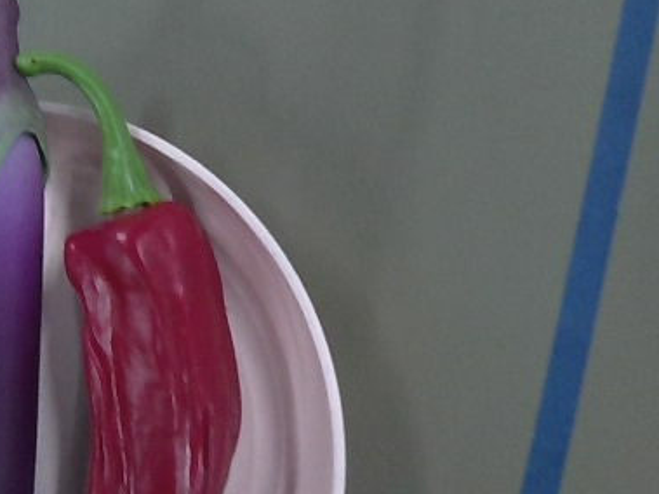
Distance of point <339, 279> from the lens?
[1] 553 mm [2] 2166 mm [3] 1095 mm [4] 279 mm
[4]
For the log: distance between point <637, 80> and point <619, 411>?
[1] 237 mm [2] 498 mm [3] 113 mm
[3]
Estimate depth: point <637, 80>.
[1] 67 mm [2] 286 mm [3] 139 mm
[2]
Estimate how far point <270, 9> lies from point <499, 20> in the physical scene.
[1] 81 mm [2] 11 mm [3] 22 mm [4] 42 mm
[1]
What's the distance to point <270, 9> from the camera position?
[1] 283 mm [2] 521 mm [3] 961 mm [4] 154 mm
[1]
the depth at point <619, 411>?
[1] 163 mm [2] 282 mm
[2]
